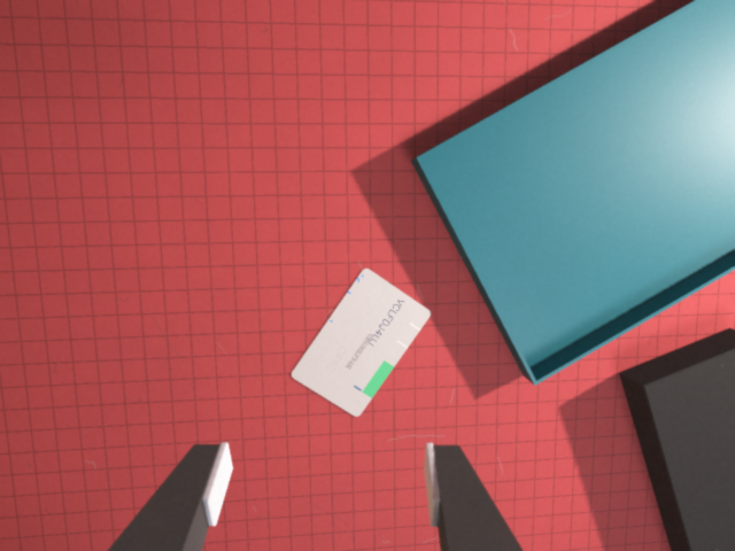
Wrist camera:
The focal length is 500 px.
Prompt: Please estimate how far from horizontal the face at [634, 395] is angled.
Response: Approx. 90°

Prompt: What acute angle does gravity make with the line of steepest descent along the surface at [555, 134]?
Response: Approx. 90°

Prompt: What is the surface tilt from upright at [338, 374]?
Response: Approx. 90°

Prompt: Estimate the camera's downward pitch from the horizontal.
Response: Approx. 80°

